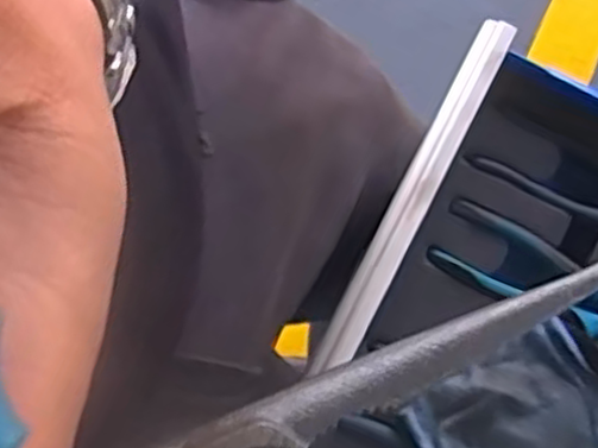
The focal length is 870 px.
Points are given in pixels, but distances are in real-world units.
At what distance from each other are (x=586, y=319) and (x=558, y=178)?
96 mm

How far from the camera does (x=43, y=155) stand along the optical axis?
127mm

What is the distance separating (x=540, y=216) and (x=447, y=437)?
157mm

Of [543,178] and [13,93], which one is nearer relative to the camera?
[13,93]

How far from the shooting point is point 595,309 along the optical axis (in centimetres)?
56.6

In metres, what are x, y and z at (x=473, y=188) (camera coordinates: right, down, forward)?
(0.117, -0.024, 0.575)

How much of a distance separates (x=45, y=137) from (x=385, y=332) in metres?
0.45

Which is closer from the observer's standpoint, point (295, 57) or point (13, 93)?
point (13, 93)

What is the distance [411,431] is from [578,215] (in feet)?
0.59

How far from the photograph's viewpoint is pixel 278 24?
1.755 feet

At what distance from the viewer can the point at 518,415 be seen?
21.46 inches

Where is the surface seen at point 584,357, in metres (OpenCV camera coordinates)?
(0.181, 0.085, 0.546)

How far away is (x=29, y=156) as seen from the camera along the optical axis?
0.413 feet

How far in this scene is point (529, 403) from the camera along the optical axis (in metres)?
0.55

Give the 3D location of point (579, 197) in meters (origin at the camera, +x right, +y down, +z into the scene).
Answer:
(0.190, -0.018, 0.578)

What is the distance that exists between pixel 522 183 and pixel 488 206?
0.03 meters

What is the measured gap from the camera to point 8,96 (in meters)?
0.12

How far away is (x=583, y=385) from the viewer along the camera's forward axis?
0.54 meters

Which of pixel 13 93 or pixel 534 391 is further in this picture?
pixel 534 391

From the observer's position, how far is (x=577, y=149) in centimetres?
58.2

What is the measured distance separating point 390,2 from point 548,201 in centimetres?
90.5
